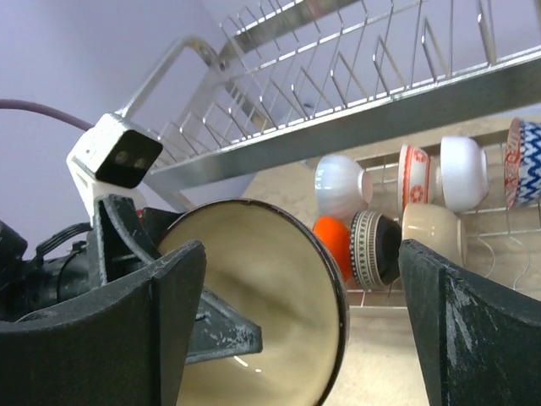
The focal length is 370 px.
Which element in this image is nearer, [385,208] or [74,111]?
[385,208]

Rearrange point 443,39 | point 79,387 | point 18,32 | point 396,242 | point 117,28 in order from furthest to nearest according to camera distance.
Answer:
point 117,28 > point 18,32 > point 443,39 > point 396,242 > point 79,387

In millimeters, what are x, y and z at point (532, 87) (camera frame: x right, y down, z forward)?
(140, -62, 184)

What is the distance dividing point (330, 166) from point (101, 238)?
411 mm

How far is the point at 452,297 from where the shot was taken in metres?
0.09

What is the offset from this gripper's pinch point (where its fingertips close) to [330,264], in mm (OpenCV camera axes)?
(19, 15, 44)

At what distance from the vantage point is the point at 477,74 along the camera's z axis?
0.625ft

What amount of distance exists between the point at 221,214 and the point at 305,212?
553mm

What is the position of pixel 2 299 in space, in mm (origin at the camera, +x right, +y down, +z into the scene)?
(-181, 65, 264)

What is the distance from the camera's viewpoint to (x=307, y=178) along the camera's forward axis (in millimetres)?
836

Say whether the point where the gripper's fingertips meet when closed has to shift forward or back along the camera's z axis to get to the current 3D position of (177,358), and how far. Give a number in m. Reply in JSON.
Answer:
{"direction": "back", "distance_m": 0.029}

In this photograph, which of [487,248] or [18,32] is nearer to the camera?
[487,248]

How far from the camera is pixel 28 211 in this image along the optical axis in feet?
2.27

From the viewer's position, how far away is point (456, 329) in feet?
0.30

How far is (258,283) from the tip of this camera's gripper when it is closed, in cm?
9.1

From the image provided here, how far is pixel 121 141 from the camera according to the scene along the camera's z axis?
25.7 cm

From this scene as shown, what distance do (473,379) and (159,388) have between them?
8.2 centimetres

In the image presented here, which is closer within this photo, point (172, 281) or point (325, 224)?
point (172, 281)

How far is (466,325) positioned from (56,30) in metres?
0.82

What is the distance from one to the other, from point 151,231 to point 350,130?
153 mm

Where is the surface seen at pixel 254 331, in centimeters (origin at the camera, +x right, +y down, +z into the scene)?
(-0.8, 6.9, 19.8)

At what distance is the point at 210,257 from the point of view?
0.24 metres

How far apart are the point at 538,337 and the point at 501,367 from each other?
0.01m

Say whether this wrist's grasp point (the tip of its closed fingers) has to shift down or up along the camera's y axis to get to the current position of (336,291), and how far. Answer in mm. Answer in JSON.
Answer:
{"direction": "down", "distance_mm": 29}

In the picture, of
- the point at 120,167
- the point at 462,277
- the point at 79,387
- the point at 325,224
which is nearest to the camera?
the point at 79,387

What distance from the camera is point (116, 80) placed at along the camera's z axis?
2.528ft

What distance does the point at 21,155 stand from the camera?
0.68 meters
